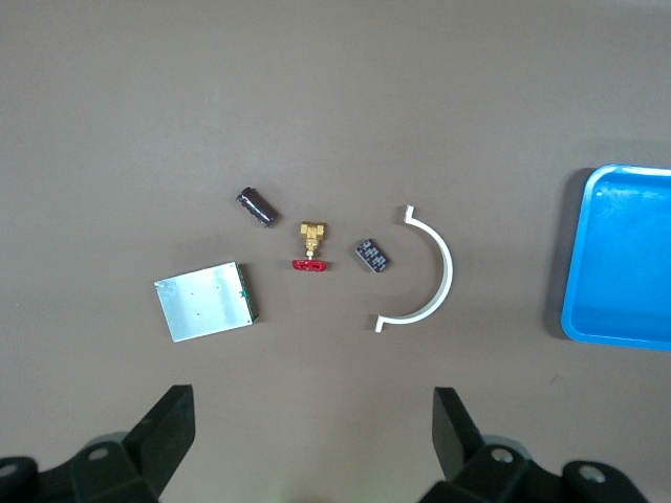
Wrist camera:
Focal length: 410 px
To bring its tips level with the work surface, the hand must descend 18.6 in.
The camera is 24.6 in above the work surface.
